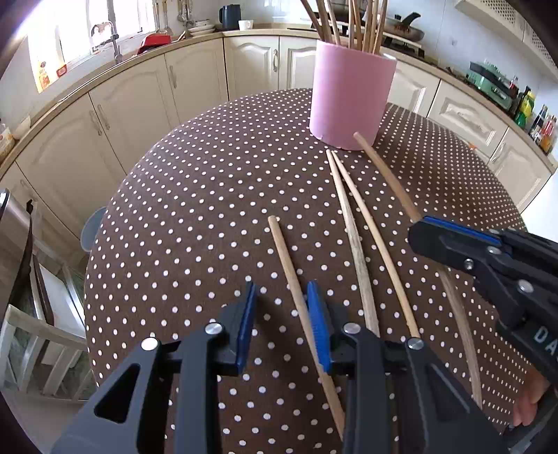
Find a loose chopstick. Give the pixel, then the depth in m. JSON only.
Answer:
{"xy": [289, 272], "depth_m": 0.130}

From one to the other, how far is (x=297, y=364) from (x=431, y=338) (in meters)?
0.092

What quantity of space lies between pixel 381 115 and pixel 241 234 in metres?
0.184

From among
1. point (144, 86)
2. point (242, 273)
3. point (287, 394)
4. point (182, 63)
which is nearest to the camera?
point (287, 394)

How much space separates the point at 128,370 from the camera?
4.8 cm

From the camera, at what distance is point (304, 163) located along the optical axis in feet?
0.622

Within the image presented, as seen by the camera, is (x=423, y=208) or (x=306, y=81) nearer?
(x=423, y=208)

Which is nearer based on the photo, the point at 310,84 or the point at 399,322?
the point at 399,322

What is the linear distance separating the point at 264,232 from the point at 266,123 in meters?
0.155

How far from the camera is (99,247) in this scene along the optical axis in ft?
0.451

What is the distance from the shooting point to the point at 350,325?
0.079 metres

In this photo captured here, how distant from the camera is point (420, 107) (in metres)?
0.702

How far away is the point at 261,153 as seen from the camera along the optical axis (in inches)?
7.78

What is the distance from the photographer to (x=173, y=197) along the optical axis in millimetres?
167

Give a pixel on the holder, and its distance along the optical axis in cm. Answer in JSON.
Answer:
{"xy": [350, 96], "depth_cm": 15.7}

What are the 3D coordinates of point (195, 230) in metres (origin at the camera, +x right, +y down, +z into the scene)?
(-0.063, -0.003, 0.149)

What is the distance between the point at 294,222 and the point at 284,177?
4.8 centimetres

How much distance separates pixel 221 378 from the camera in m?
0.097

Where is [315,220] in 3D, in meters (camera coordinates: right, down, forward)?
(0.025, -0.010, 0.155)
